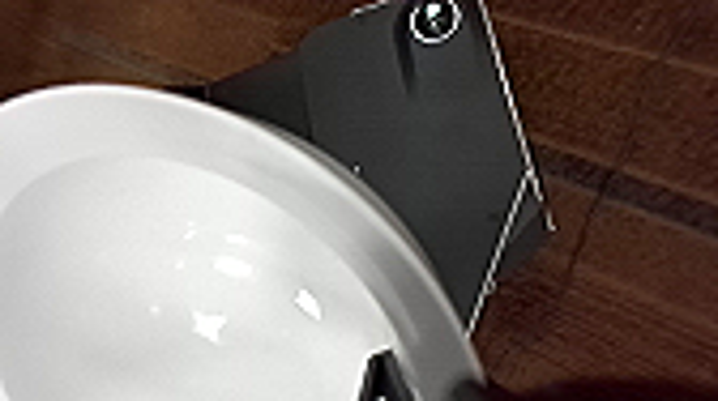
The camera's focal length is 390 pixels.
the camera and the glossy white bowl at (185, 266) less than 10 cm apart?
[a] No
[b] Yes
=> a
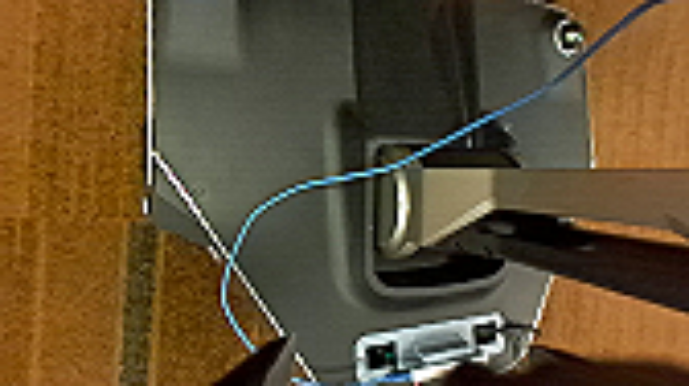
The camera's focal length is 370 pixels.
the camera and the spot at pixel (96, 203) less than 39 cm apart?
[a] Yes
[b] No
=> b
